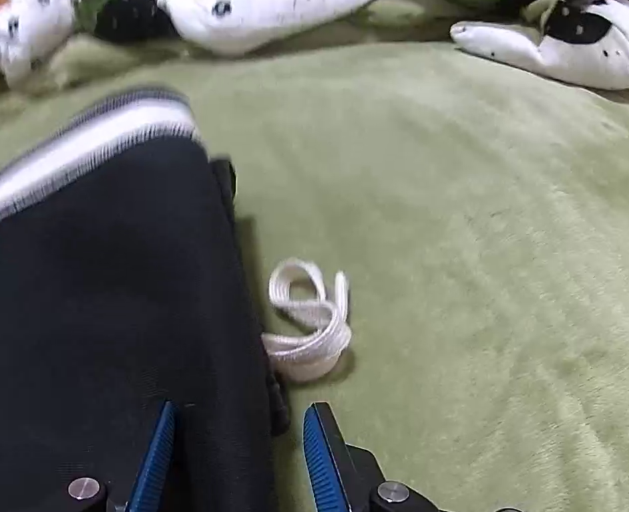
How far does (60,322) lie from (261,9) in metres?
0.48

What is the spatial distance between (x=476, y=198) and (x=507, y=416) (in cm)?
14.2

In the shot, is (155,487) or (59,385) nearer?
(155,487)

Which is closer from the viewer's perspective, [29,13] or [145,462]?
[145,462]

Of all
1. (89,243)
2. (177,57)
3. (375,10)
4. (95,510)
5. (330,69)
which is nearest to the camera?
(95,510)

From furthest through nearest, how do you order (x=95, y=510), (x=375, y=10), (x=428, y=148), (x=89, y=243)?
(x=375, y=10) > (x=428, y=148) > (x=89, y=243) > (x=95, y=510)

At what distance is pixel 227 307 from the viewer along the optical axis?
0.14 m

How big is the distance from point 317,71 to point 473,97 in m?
0.18

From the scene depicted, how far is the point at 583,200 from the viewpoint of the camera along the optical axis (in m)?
0.23

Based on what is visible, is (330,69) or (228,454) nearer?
(228,454)

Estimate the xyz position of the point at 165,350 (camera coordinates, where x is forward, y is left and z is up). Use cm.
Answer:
(13.6, 5.2, -3.3)

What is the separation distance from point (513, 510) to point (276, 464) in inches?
3.63

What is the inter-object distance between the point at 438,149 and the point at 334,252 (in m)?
0.13

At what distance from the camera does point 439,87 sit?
0.38m

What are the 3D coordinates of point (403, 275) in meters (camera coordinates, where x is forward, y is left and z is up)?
(0.201, -0.044, -0.009)

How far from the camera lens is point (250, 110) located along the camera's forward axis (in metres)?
0.37

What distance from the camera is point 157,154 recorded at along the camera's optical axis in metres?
0.18

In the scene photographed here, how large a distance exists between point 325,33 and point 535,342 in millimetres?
487

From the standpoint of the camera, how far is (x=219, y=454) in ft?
0.37

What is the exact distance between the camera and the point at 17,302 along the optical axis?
0.14m

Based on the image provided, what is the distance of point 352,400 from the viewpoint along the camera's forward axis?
0.507ft

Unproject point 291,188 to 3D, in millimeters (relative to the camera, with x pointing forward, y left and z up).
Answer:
(269, 14, 44)

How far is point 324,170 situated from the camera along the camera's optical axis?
0.923 ft
